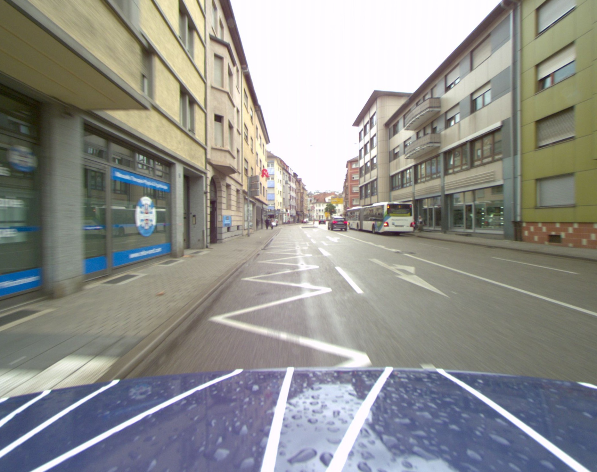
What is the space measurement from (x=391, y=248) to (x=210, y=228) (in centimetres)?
1007

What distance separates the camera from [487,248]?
51.4ft

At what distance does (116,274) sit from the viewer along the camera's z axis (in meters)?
7.03

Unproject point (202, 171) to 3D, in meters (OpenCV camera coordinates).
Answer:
(-4.33, -2.89, 12.80)

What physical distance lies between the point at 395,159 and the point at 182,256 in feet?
106

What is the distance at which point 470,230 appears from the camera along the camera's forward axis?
82.2 feet

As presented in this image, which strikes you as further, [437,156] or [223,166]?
[437,156]

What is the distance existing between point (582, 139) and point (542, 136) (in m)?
2.49

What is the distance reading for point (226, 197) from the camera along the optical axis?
1915 centimetres

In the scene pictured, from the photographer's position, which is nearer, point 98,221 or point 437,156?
point 98,221

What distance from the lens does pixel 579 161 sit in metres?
13.2

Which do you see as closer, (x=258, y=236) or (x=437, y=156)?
(x=258, y=236)

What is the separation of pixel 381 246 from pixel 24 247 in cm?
1401

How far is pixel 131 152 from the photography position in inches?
298

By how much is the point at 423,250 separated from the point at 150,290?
469 inches

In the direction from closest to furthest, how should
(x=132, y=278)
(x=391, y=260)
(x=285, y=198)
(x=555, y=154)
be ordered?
1. (x=132, y=278)
2. (x=391, y=260)
3. (x=555, y=154)
4. (x=285, y=198)

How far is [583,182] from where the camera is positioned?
42.9 ft

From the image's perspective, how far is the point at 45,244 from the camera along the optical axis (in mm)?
4823

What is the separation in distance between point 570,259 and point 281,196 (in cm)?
6282

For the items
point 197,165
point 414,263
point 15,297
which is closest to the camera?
point 15,297

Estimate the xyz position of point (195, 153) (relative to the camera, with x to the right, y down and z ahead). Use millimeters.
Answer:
(-4471, -3553, 12223)

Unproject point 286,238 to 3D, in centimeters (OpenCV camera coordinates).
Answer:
(-110, 16, 2367)

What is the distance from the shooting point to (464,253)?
13.0 m
